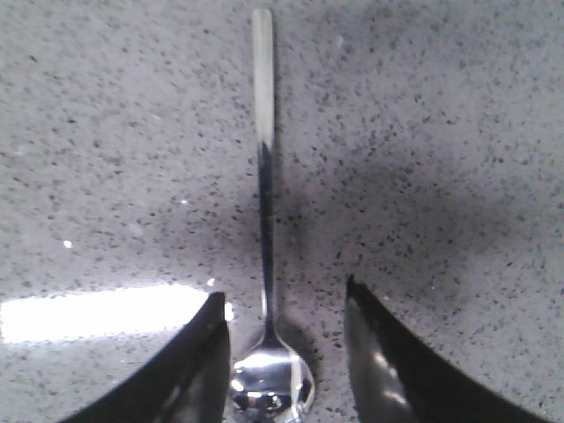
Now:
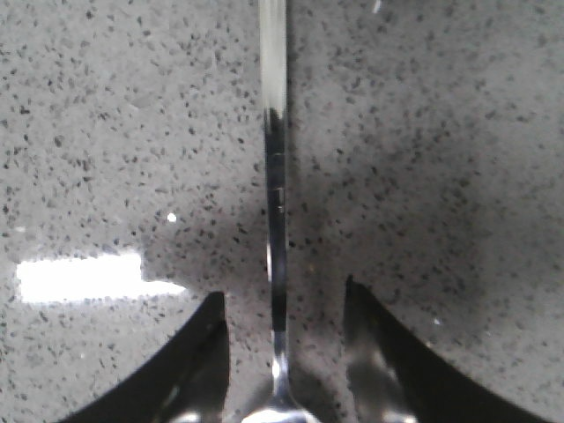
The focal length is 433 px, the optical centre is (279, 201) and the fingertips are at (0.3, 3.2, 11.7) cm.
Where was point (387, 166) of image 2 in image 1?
[350, 159]
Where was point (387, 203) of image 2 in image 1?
[351, 187]
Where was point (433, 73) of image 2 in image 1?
[382, 90]
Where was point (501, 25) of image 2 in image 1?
[431, 55]
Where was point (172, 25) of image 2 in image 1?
[187, 57]
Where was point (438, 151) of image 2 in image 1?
[389, 147]
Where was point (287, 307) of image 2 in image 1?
[274, 271]
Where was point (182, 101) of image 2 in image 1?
[194, 112]
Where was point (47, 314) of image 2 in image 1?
[81, 280]
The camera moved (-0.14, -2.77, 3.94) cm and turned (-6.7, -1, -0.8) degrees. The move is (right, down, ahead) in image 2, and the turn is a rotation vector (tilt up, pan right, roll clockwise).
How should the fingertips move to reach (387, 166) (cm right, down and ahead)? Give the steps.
In image 1: (350, 159)
Lens distortion: small
Corrected for the turn = (350, 159) rotated by (6.7, 1, 0.8) degrees = (360, 108)
Parallax in y = 108 - 166 = -58 px
Pixels from centre = 108 - 201 = -93 px
Depth = (focal length * move down - pixels from centre * move ahead) / parallax = (433 * (-2.77) - (-93) * 3.94) / (-58) = (-1199.41 - (-366.42)) / (-58) = -832.99 / (-58) = 14.4 cm
Right of the camera = (x - centre x) * depth / focal length = (387 - 279) * 14.4 / 433 = 3.6 cm
Down from the camera = (y - centre y) * depth / focal length = (166 - 201) * 14.4 / 433 = -1.2 cm
From the fingertips = (right, down, depth) - fingertips = (3.6, -1.2, 14.4) - (0.3, 3.2, 11.7) = (3.3, -4.4, 2.7) cm
Between the fingers? no
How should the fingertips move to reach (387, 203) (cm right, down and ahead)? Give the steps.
In image 1: (351, 187)
Lens distortion: small
Corrected for the turn = (351, 187) rotated by (6.7, 1, 0.8) degrees = (360, 137)
Parallax in y = 137 - 203 = -66 px
Pixels from centre = 137 - 201 = -64 px
Depth = (focal length * move down - pixels from centre * move ahead) / parallax = (433 * (-2.77) - (-64) * 3.94) / (-66) = (-1199.41 - (-252.16)) / (-66) = -947.25 / (-66) = 14.4 cm
Right of the camera = (x - centre x) * depth / focal length = (387 - 279) * 14.4 / 433 = 3.6 cm
Down from the camera = (y - centre y) * depth / focal length = (203 - 201) * 14.4 / 433 = 0.1 cm
From the fingertips = (right, down, depth) - fingertips = (3.6, 0.1, 14.4) - (0.3, 3.2, 11.7) = (3.3, -3.1, 2.7) cm
Between the fingers? no
